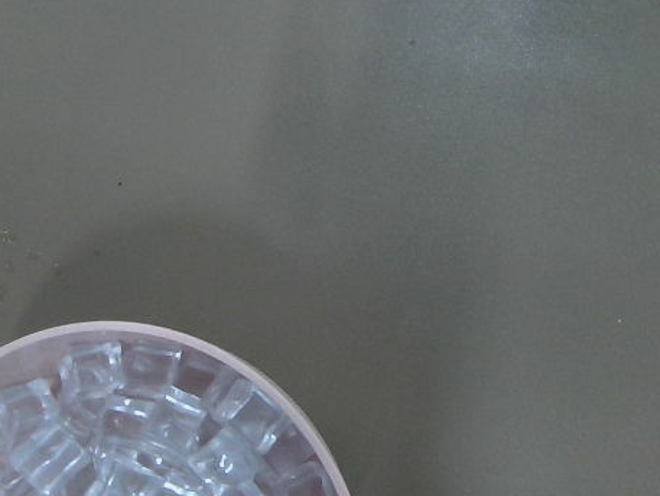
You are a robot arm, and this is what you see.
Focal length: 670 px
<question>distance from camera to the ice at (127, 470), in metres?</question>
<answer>0.293 m</answer>
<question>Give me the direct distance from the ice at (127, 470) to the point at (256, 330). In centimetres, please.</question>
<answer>9.1 cm</answer>
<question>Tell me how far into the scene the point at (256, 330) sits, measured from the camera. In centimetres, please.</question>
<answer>34.8 cm</answer>
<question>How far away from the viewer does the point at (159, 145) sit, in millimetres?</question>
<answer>359 mm</answer>
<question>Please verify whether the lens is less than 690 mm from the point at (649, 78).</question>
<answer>Yes</answer>
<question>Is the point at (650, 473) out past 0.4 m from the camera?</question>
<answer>No</answer>
